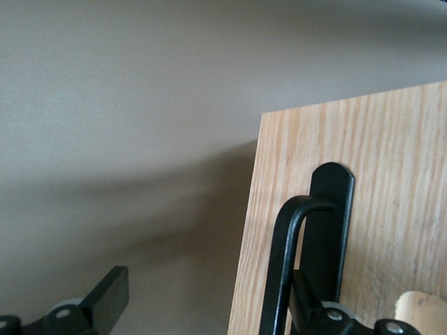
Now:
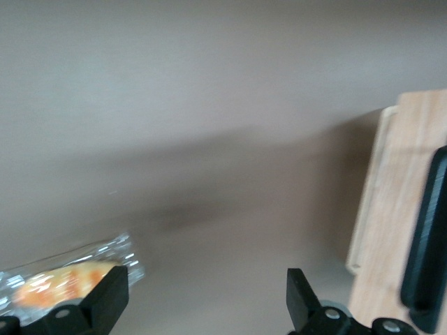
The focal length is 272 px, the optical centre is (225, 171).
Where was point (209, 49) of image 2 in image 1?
out of view
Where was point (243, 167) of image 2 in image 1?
[63, 223]
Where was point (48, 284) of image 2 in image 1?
out of view
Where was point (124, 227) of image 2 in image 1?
out of view
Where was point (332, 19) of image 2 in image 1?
[193, 29]
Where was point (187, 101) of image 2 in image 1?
out of view
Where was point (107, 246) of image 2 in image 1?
out of view
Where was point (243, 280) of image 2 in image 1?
out of view
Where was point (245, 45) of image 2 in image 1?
[58, 50]
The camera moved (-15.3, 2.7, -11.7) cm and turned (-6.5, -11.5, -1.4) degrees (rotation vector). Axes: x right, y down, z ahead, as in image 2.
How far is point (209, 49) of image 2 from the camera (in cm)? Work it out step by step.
In image 1: out of view, so can't triangulate
Estimated depth ≈ 41.4 cm
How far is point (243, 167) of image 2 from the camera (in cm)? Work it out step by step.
In image 1: (63, 223)
Lens distortion: small
Without the rotation = (63, 223) rotated by (6.5, 11.5, 1.4) degrees = (131, 185)
Shift in x = 131 − 243 = -112 px
Pixels from centre = 131 − 225 = -94 px
Depth = (focal length × move right − pixels from centre × move ahead) / shift = (272 × (-15.3) − (-94) × (-11.7)) / (-112) = (-4161.6 − 1099.8) / (-112) = -5261.4 / (-112) = 47.0 cm
